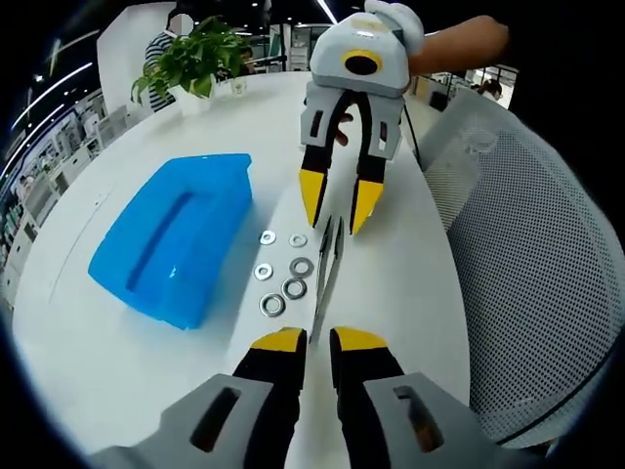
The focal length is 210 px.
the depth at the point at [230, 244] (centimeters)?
About 18.2 centimeters from the camera.
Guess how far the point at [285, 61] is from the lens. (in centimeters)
I'd say 136.9 centimeters.
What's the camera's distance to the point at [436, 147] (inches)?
The camera is 11.3 inches from the point at [436, 147].
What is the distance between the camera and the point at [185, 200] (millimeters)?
Approximately 220 millimeters.
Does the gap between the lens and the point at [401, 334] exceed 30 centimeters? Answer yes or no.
No
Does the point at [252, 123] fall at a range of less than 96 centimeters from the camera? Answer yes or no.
Yes
